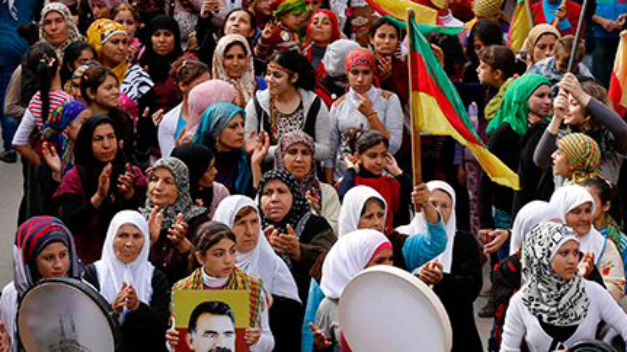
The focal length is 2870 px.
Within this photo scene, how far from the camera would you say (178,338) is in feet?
41.4

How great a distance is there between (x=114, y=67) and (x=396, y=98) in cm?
285

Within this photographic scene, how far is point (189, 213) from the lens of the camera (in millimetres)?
14869

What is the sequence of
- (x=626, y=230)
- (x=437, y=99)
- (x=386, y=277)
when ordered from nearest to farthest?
(x=386, y=277) < (x=437, y=99) < (x=626, y=230)

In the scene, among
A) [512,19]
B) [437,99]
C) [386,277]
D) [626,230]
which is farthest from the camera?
[512,19]

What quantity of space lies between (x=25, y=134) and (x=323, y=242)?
3805 mm

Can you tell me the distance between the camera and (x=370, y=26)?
19987 millimetres

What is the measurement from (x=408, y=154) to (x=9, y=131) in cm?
524

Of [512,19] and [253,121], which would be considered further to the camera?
[512,19]

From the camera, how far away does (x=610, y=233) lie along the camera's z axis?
15093 mm

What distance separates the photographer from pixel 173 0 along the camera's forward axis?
22965 millimetres

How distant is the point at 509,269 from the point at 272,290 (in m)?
1.16

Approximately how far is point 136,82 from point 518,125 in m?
3.01

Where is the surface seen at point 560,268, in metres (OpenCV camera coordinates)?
(1.07, 0.40, 12.45)

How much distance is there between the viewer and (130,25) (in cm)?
2144

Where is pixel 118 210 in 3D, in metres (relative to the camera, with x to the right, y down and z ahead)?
(-1.07, 0.19, 15.75)

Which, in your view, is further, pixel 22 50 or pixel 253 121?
pixel 22 50

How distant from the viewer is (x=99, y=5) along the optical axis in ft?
72.5

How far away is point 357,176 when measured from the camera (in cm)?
1634

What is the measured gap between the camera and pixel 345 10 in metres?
22.3

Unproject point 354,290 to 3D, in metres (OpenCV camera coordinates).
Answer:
(0.18, 0.50, 12.50)

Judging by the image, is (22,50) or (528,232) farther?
(22,50)

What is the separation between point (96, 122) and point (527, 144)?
294 cm
